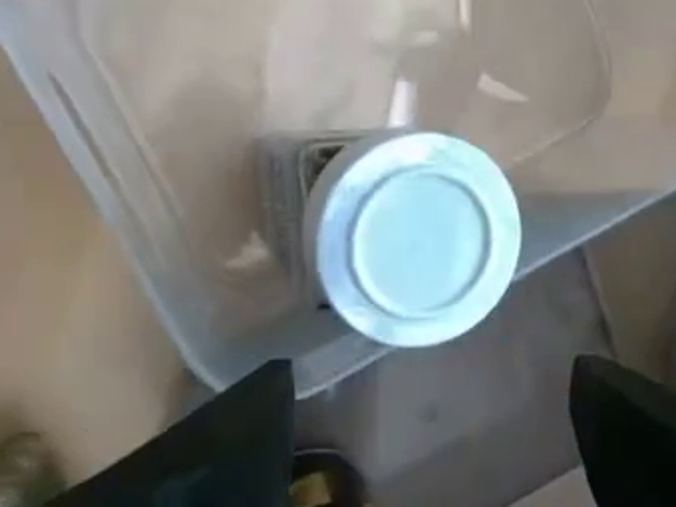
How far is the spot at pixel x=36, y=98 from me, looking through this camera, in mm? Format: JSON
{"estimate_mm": 210}
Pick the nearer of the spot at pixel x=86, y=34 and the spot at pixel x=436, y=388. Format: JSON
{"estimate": "spot at pixel x=86, y=34"}
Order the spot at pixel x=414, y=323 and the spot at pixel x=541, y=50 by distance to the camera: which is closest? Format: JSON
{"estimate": "spot at pixel x=414, y=323"}
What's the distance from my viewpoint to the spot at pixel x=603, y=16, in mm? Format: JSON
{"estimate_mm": 250}
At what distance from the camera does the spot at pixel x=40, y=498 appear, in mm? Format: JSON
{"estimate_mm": 204}
